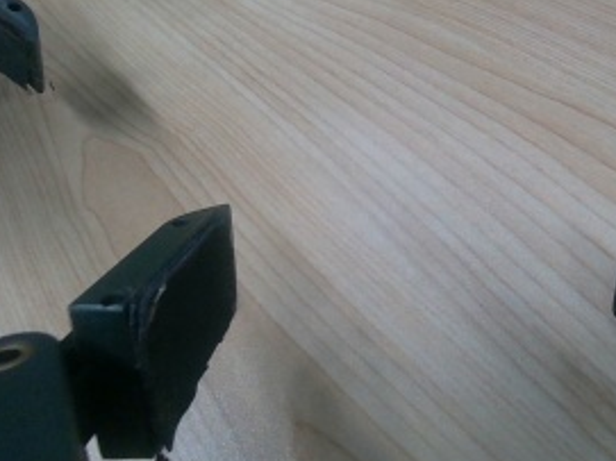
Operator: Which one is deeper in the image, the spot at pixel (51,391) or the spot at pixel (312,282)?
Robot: the spot at pixel (312,282)
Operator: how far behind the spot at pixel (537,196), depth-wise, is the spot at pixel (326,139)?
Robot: 29 millimetres
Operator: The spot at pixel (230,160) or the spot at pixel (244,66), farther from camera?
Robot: the spot at pixel (244,66)
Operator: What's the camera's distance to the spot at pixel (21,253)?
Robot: 158 millimetres
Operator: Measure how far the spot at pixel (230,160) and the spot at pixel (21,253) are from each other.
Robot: 66 millimetres
